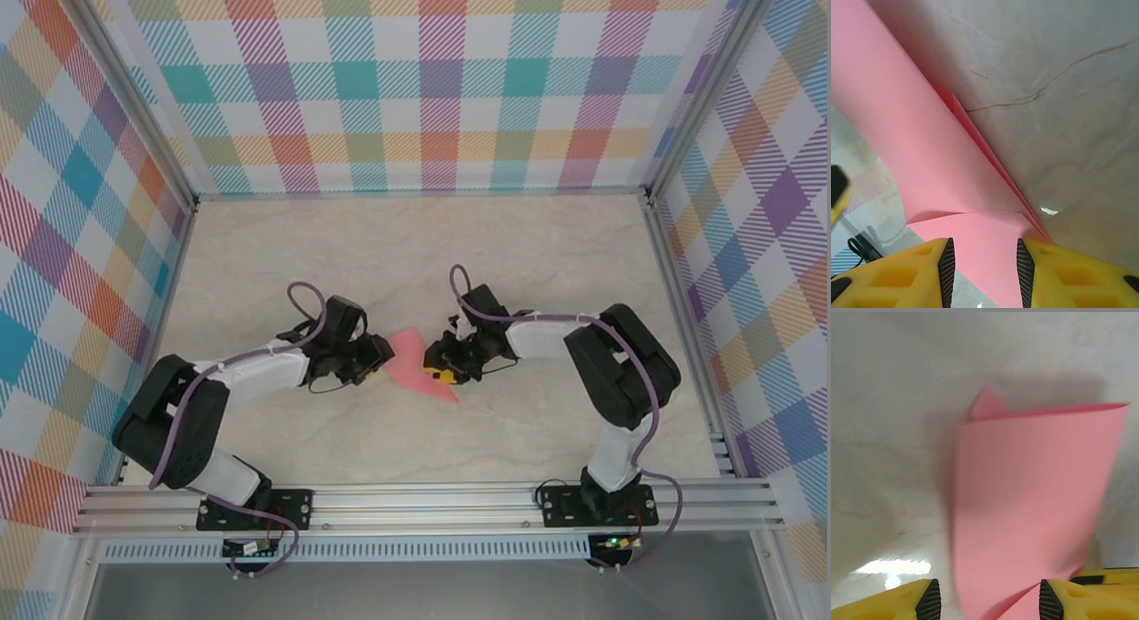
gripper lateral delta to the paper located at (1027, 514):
right by 2 cm
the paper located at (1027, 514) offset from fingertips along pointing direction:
5 cm
